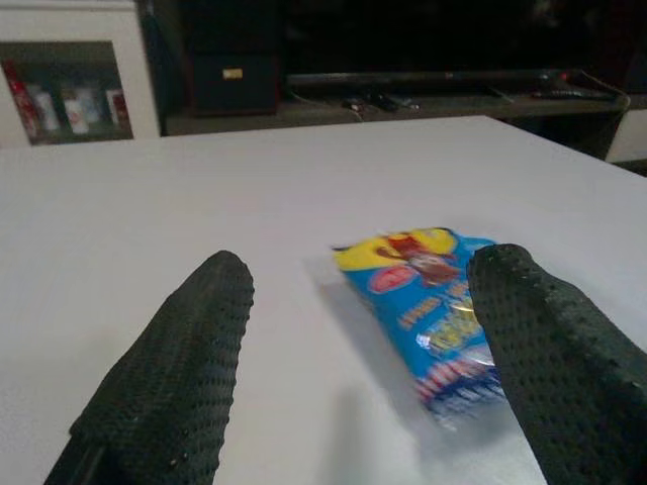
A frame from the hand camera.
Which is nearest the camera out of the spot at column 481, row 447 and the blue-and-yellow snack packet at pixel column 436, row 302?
The spot at column 481, row 447, I think.
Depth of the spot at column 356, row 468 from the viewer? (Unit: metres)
0.194 metres.
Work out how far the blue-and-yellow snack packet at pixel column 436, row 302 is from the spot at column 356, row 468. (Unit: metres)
0.099 metres or so.
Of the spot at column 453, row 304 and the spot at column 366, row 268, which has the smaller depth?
Pretty sure it's the spot at column 453, row 304.
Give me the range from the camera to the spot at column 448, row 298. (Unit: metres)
Around 0.242 metres.
